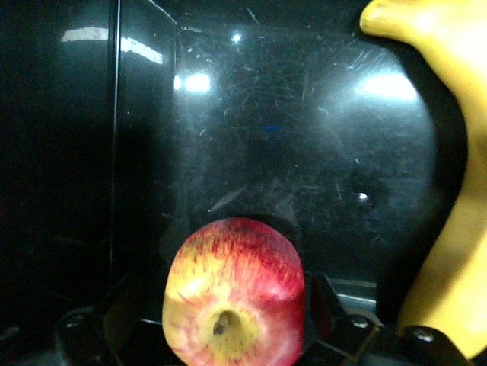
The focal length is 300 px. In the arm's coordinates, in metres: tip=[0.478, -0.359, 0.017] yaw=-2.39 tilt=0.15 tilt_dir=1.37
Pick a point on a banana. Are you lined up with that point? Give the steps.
Banana: at (473, 221)
Spot straight below the gripper: (227, 297)
Gap right in the image ≈ 0.116 m
Gap up in the image ≈ 0.050 m
Image right, in the arm's axes = (cos(yaw), sin(yaw)) = (cos(-2.39), sin(-2.39)) = (-0.731, -0.683)
Image up, in the arm's axes = (-sin(yaw), cos(yaw)) = (0.683, -0.731)
Move = gap right * image right + gap up * image up = 0.116 * (-0.731, -0.683) + 0.050 * (0.683, -0.731) = (-0.051, -0.116) m
New position = tip + move = (0.478, -0.359) + (-0.051, -0.116) = (0.427, -0.475) m
Length of the move = sqrt((-0.051)^2 + (-0.116)^2) = 0.127 m
Lined up (within 0.02 m)? 0.127 >= 0.02, so no
